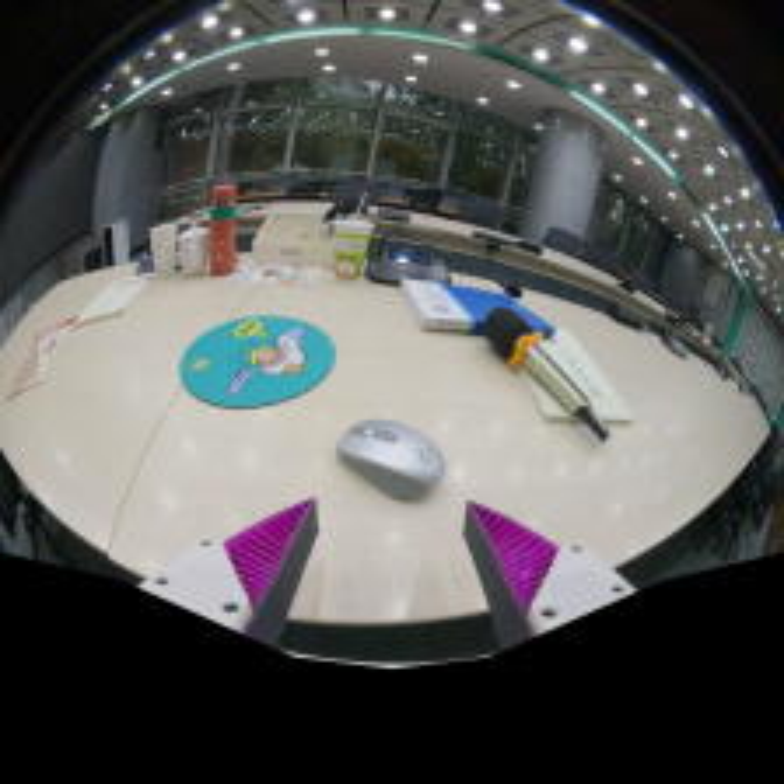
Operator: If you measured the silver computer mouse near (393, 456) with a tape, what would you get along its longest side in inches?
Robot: 3.3 in.
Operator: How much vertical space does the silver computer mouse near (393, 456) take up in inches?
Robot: 1.4 in.
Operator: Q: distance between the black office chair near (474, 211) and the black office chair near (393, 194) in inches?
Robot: 66.5 in.
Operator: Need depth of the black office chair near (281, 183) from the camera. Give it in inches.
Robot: 133.9 in.
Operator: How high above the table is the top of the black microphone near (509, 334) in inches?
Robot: 2.6 in.
